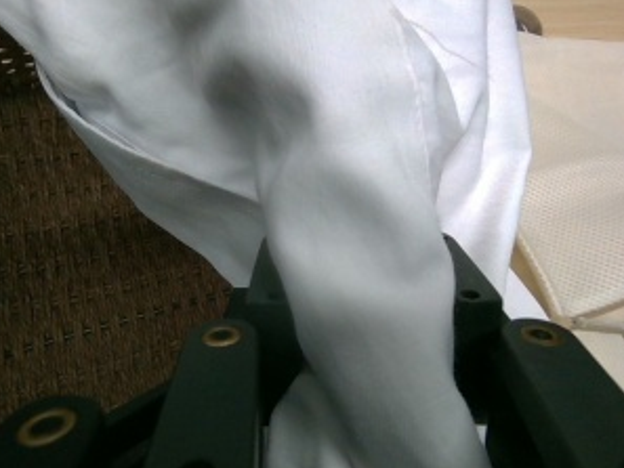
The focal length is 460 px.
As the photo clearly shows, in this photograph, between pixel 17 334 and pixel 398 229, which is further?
pixel 17 334

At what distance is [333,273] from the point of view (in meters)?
0.072

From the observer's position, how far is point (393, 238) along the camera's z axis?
7.0 centimetres

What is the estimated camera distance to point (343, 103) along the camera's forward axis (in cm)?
7.3

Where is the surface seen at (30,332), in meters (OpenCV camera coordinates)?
(-0.183, 0.064, 0.293)

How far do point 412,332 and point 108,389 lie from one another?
0.283m

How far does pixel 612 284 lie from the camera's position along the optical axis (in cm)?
34.0

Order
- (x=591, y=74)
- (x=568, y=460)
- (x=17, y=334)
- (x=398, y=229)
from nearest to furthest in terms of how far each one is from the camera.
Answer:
1. (x=568, y=460)
2. (x=398, y=229)
3. (x=17, y=334)
4. (x=591, y=74)

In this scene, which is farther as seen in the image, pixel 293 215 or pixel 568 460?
pixel 293 215

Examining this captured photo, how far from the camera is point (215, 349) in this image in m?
0.069

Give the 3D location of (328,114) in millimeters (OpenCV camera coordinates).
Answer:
(3, -19, 73)

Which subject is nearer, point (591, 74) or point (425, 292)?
point (425, 292)

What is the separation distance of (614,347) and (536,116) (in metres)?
0.221

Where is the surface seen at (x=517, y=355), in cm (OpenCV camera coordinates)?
(3.0, 1.8, 6.7)

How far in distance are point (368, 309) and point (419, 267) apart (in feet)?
0.034

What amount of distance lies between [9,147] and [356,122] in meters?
0.332

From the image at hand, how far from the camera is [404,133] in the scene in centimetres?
7.4

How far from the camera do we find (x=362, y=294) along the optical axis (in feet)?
0.229

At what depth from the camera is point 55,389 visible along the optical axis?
287 millimetres

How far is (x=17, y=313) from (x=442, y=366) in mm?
310

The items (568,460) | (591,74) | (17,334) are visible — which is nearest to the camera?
(568,460)

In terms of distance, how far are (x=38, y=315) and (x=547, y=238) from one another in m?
0.371

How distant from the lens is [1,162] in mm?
313
